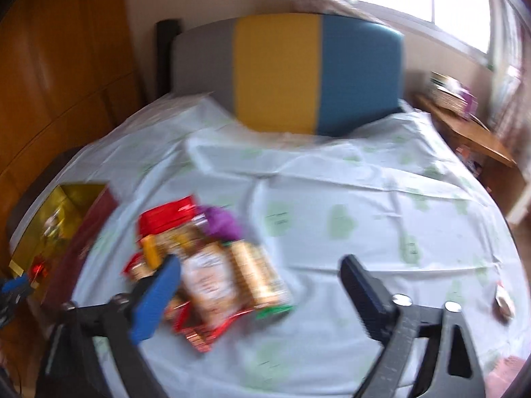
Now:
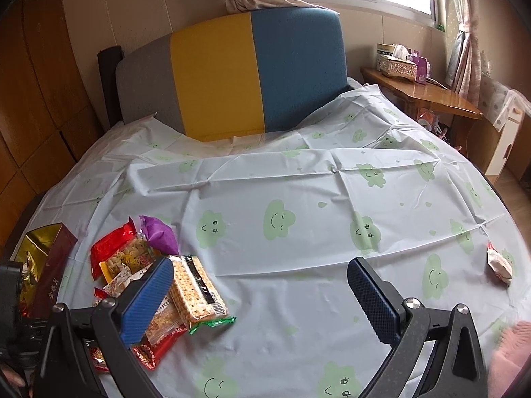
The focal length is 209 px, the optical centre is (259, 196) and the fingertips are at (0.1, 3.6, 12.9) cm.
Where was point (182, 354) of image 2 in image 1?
[237, 336]
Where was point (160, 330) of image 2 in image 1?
[219, 313]
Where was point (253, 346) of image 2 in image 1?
[309, 333]
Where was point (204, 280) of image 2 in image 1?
[269, 268]
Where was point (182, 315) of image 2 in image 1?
[246, 300]
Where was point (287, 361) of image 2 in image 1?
[336, 349]
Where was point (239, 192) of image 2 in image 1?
[305, 190]
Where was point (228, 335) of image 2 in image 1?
[288, 321]
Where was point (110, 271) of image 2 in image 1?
[157, 247]
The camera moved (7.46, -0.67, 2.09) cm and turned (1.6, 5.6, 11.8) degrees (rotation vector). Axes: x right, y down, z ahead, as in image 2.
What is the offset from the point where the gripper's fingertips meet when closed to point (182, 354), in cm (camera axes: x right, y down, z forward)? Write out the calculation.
Match in image 1: (237, 336)
Lens distortion: too large to triangulate
Depth by eye: about 16.7 cm
Right of the camera: about -8.5 cm
Down from the camera: about 17.2 cm
Offset = (right, down, depth) - fingertips = (-8.5, 17.2, 16.7) - (0.1, 3.6, 12.9) = (-8.6, 13.6, 3.8) cm
Would closing now pinch that exact spot? no
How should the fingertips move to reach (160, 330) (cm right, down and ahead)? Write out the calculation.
Match in image 1: (219, 313)
Lens distortion: too large to triangulate
Depth by eye: about 16.7 cm
Right of the camera: about -10.5 cm
Down from the camera: about 14.1 cm
Offset = (right, down, depth) - fingertips = (-10.5, 14.1, 16.7) - (0.1, 3.6, 12.9) = (-10.6, 10.5, 3.8) cm
Would closing now pinch that exact spot? no
